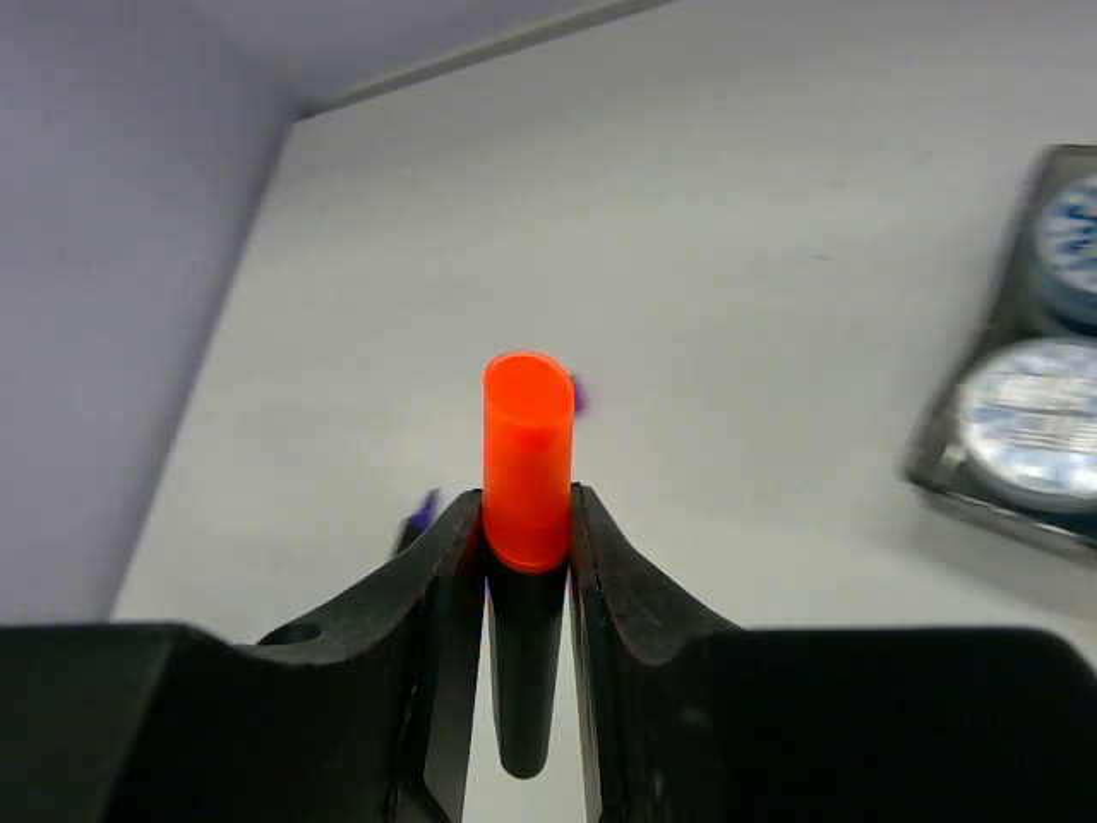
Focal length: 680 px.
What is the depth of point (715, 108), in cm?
47.4
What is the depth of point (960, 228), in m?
0.358
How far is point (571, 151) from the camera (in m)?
0.538
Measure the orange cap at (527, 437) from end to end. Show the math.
Actual size: about 4.2 cm
Endpoints: (526, 571), (529, 352)
Size in pixels = sqrt((529 - 526)^2 + (571 - 352)^2) = 219 px
